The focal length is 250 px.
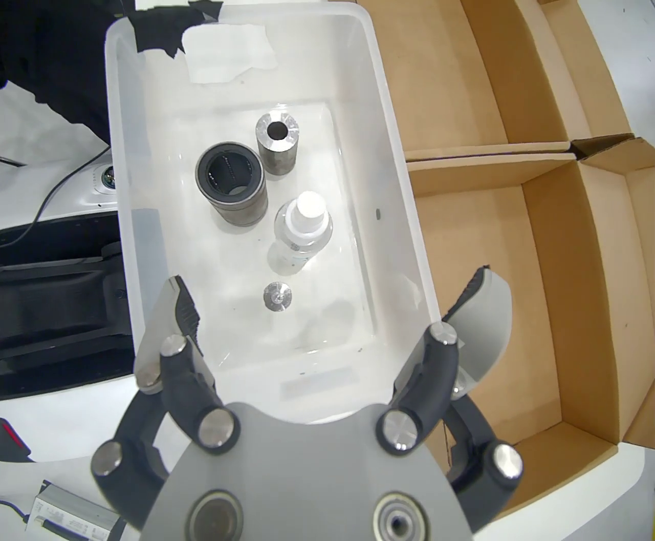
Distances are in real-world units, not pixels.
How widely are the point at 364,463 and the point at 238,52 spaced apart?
0.897 ft

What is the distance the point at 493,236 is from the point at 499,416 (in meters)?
0.21

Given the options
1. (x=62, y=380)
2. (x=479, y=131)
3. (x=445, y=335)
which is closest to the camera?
(x=445, y=335)

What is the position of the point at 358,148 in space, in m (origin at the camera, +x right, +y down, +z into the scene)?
(0.038, -0.105, 0.233)

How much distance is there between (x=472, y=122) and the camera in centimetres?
29.4

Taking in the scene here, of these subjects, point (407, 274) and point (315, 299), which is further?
point (315, 299)

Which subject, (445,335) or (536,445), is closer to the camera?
(445,335)

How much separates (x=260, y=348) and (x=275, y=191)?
160 mm

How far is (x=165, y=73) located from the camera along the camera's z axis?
0.655 feet

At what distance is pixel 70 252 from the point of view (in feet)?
1.70

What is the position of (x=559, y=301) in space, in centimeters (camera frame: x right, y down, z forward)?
(28.8, 5.3, 27.0)

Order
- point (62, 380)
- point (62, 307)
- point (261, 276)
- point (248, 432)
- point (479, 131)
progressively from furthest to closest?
point (62, 307) > point (62, 380) > point (479, 131) > point (261, 276) > point (248, 432)

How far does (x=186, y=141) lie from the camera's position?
248 mm

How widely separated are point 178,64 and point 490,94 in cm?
36.7

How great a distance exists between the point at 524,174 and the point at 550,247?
94 millimetres

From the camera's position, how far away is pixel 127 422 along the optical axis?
7.2 centimetres

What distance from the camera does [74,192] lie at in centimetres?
42.7

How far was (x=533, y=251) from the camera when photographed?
0.29 metres

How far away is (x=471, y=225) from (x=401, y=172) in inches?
6.39

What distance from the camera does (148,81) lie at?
20.1 cm

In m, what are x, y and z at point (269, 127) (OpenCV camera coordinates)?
(-0.043, -0.114, 0.212)

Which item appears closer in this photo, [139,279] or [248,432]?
[248,432]

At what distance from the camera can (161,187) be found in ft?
0.78
